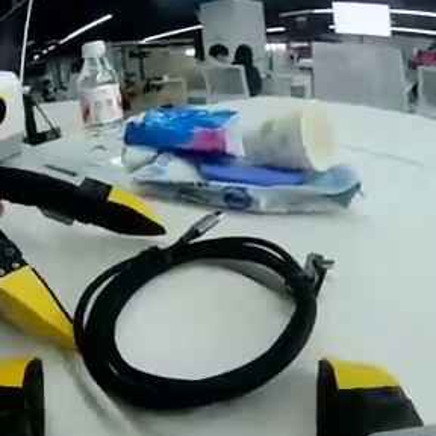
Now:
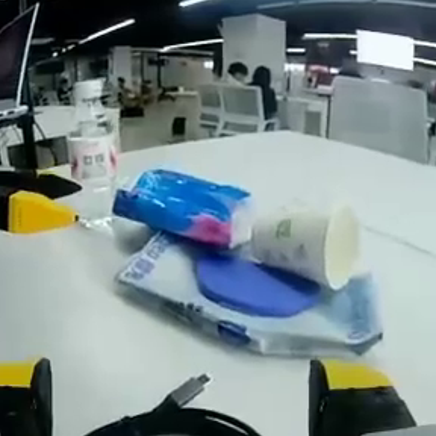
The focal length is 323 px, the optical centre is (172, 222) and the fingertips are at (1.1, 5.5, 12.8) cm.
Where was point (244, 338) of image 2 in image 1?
[246, 199]
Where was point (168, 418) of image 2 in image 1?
[191, 247]
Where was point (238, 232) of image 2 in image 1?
[231, 141]
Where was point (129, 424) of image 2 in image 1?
[160, 251]
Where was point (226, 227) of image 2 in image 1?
[221, 133]
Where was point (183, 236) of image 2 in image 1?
[186, 149]
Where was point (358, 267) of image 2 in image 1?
[337, 159]
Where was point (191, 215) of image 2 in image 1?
[192, 129]
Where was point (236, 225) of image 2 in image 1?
[229, 135]
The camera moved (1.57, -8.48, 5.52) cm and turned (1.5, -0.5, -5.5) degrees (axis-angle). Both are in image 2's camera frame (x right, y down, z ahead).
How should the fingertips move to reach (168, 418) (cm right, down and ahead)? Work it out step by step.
Match in image 1: (191, 247)
Lens distortion: too large to triangulate
Estimated depth ≈ 15.2 cm
Right of the camera ≈ -0.2 cm
Down from the camera ≈ 10.7 cm
From the fingertips = (right, down, depth) − fingertips = (-0.2, 10.7, 15.2) − (1.1, 5.5, 12.8) = (-1.3, 5.2, 2.4) cm
Would the fingertips close on that exact spot? no
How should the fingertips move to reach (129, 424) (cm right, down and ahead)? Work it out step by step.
Match in image 1: (160, 251)
Lens distortion: too large to triangulate
Estimated depth ≈ 14.6 cm
Right of the camera ≈ -2.3 cm
Down from the camera ≈ 10.8 cm
From the fingertips = (right, down, depth) − fingertips = (-2.3, 10.8, 14.6) − (1.1, 5.5, 12.8) = (-3.4, 5.3, 1.8) cm
Would the fingertips close on that exact spot? no
